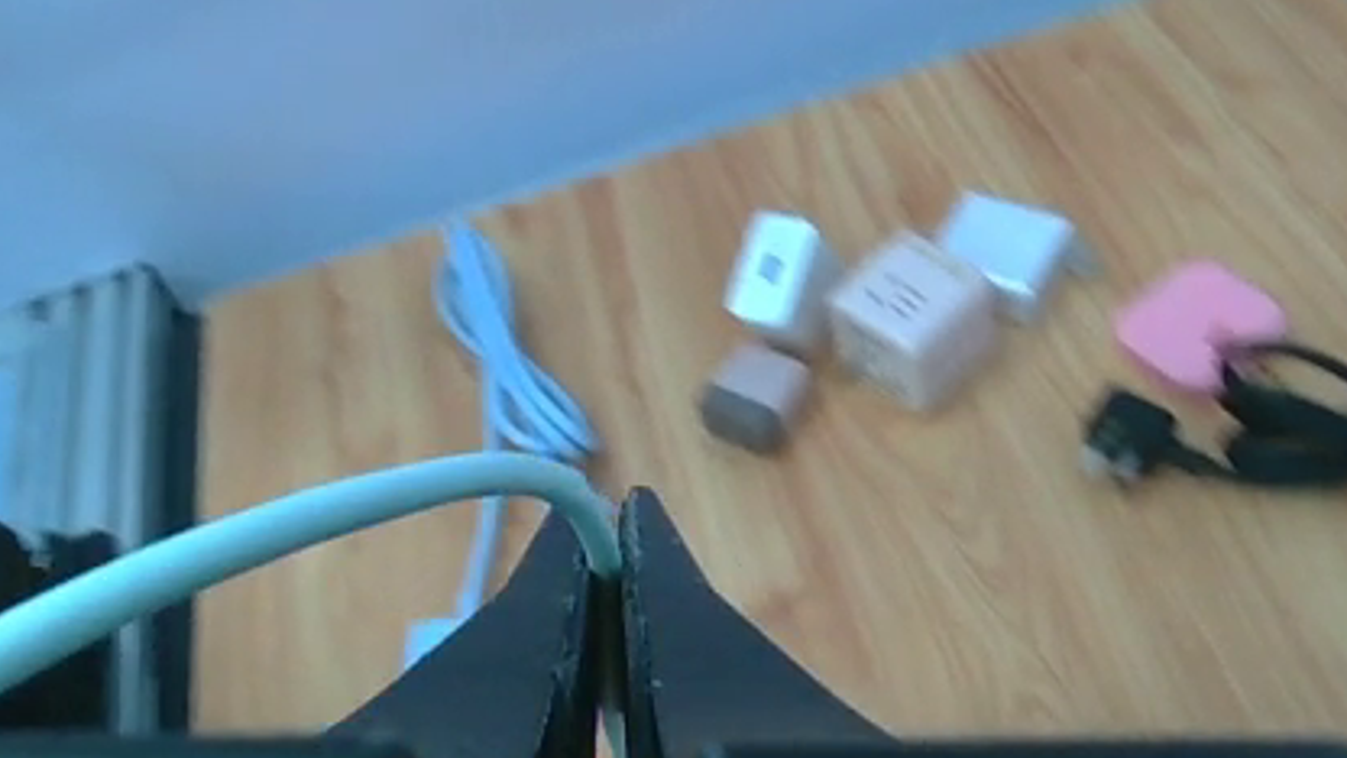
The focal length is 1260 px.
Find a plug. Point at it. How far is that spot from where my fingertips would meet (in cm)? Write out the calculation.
Where the fingertips would meet: pixel (614, 525), depth ≈ 14.9 cm
Plug: pixel (1131, 432), depth ≈ 54.1 cm
Ahead = object depth − fingertip depth = 54.1 − 14.9 = 39.2 cm
Right of the fingertips ≈ 22.1 cm
Down from the fingertips ≈ 1.4 cm
Distance = √(ahead² + right² + down²) = √(39.2² + 22.1² + 1.4²) = 45.0 cm
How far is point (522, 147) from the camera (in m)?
0.820
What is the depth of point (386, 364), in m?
0.721
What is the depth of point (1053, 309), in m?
0.628
